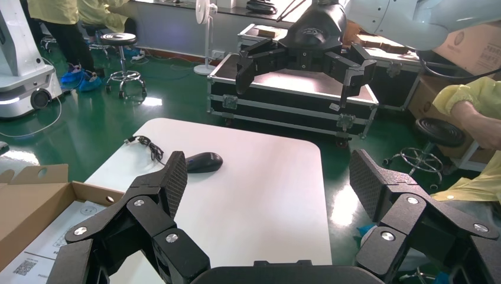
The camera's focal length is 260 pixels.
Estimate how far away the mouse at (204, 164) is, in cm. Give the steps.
Actual span: about 5.1 cm
Edge pixels: (203, 153), (205, 172)
Apparent span = sqrt((205 - 203)^2 + (172 - 153)^2) = 19 px
Depth = focal length * actual span / apparent span = 260 * 5.1 / 19 = 69.8 cm
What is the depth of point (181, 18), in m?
3.018
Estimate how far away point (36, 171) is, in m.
0.576
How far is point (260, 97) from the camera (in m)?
1.821
